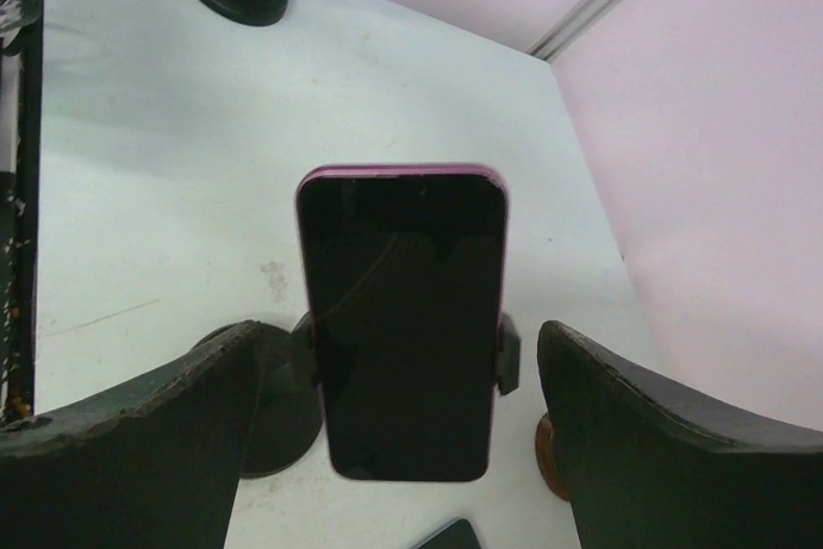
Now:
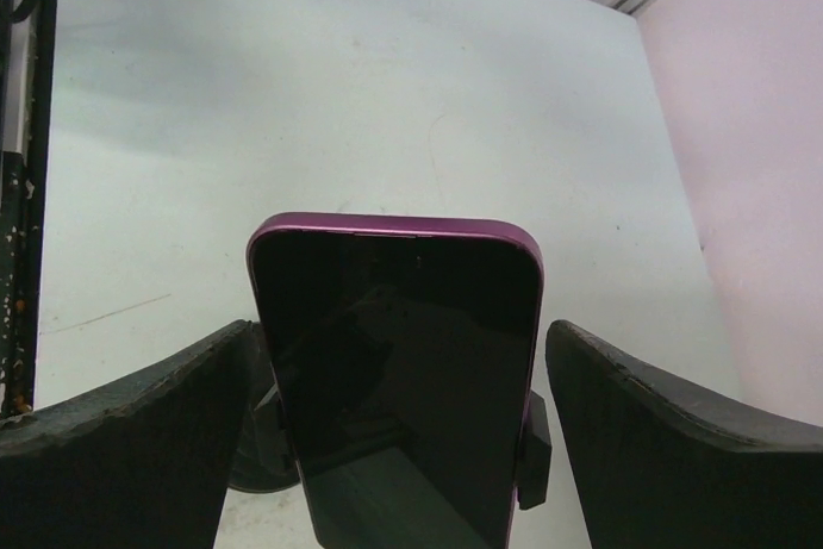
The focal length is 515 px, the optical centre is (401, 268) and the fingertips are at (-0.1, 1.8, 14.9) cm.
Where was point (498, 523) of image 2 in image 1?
[483, 420]
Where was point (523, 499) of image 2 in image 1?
[503, 384]
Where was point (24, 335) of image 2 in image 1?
[19, 340]
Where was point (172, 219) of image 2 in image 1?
[157, 232]
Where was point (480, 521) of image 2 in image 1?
[471, 420]
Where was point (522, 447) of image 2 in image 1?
[499, 343]
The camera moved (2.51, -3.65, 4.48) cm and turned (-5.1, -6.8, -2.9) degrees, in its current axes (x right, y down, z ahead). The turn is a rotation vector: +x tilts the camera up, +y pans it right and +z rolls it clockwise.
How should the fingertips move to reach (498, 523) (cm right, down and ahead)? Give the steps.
Match in image 1: (483, 420)
Lens distortion: small
Without the rotation = (483, 420) rotated by (5.1, 6.8, 2.9) degrees = (538, 380)
Shift in y = 380 - 523 = -143 px
Pixels from centre = 380 - 268 = 112 px
Depth = (focal length · move down - pixels from centre · move ahead) / shift = (515 · (-3.65) - 112 · 4.48) / (-143) = (-1879.75 - 501.76) / (-143) = -2381.51 / (-143) = 16.7 cm
Right of the camera = (x - centre x) · depth / focal length = (498 - 401) · 16.7 / 515 = 3.1 cm
Down from the camera = (y - centre y) · depth / focal length = (523 - 268) · 16.7 / 515 = 8.3 cm
Offset = (right, down, depth) - fingertips = (3.1, 8.3, 16.7) - (-0.1, 1.8, 14.9) = (3.2, 6.5, 1.8) cm
Between the fingers? no
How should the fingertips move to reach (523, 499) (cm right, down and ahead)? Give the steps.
Match in image 1: (503, 384)
Lens distortion: small
Without the rotation = (503, 384) rotated by (5.1, 6.8, 2.9) degrees = (561, 346)
Shift in y = 346 - 499 = -153 px
Pixels from centre = 346 - 268 = 78 px
Depth = (focal length · move down - pixels from centre · move ahead) / shift = (515 · (-3.65) - 78 · 4.48) / (-153) = (-1879.75 - 349.44) / (-153) = -2229.19 / (-153) = 14.6 cm
Right of the camera = (x - centre x) · depth / focal length = (523 - 401) · 14.6 / 515 = 3.5 cm
Down from the camera = (y - centre y) · depth / focal length = (499 - 268) · 14.6 / 515 = 6.5 cm
Offset = (right, down, depth) - fingertips = (3.5, 6.5, 14.6) - (-0.1, 1.8, 14.9) = (3.6, 4.7, -0.3) cm
Between the fingers? no
